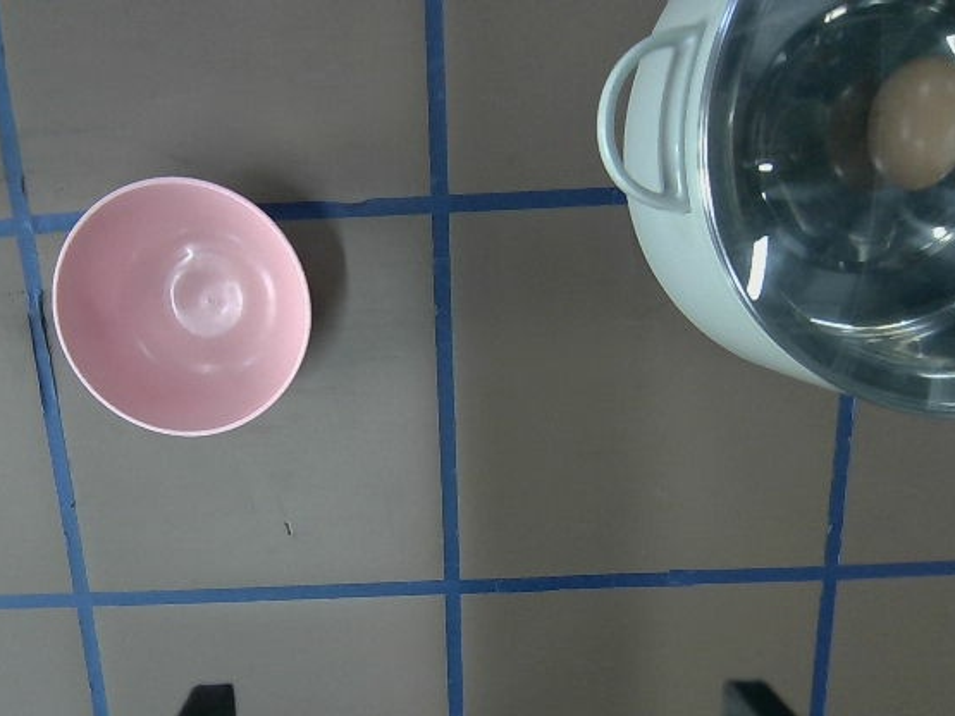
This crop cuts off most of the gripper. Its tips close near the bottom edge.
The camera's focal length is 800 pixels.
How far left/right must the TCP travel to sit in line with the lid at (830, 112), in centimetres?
Right: 18.9 centimetres.
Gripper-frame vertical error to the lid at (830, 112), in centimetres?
Up: 18.0 centimetres.
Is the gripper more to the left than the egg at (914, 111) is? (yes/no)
Yes.
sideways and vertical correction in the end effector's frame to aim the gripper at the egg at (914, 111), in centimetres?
Right: 21.8 centimetres; up: 17.5 centimetres.
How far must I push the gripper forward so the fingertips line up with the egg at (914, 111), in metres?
0.221 metres.
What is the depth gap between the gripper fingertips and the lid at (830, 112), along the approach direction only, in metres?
0.242 metres.
